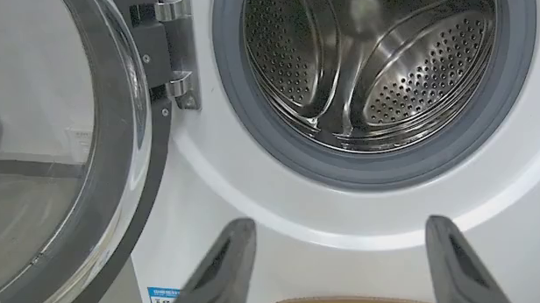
depth reading for the spot at pixel 171,74 (mm) = 472
3D dist the spot at pixel 237,116 to the spot at pixel 222,83 (mm) = 40
estimated 3D distance, the spot at pixel 168,135 to the spot at pixel 100,228 (mm) = 147
depth to the spot at pixel 486,221 (mm) = 489
deeper object, the spot at pixel 100,228 vs the spot at pixel 521,286 = spot at pixel 521,286
